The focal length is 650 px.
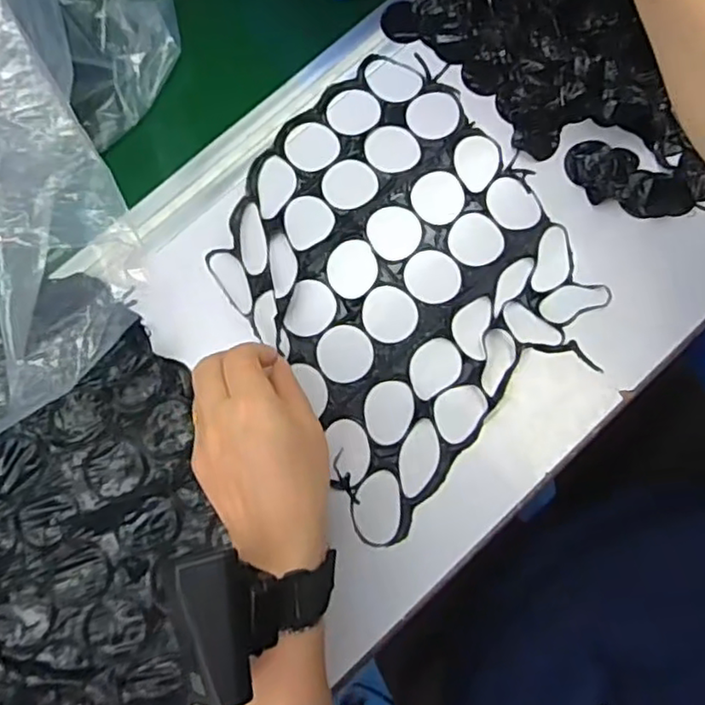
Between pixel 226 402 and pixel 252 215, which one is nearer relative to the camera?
pixel 226 402

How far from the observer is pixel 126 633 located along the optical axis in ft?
1.429

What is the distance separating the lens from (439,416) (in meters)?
0.447

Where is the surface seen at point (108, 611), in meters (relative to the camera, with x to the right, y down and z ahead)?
(-0.148, 0.156, 0.436)

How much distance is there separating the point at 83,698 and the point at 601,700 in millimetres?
311

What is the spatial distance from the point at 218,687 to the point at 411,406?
0.197 meters

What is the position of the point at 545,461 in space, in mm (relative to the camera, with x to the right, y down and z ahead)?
(130, 71, 436)

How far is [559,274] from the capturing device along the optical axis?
0.448m

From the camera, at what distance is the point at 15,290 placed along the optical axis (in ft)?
1.245

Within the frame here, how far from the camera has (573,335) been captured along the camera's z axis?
444 mm

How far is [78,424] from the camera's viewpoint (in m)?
0.451

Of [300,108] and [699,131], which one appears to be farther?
[300,108]

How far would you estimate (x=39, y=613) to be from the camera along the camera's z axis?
44.1 cm

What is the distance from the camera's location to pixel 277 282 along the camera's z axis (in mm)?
460

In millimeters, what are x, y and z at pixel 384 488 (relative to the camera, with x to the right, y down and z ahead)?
(23, 88, 446)

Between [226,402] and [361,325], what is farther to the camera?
[361,325]

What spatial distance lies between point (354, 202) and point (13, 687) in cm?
37.2

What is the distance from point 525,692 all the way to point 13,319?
0.325 m

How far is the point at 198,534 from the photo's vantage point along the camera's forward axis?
43.7 centimetres

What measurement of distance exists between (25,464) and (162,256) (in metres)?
0.162

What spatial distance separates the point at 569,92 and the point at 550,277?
13.7 centimetres
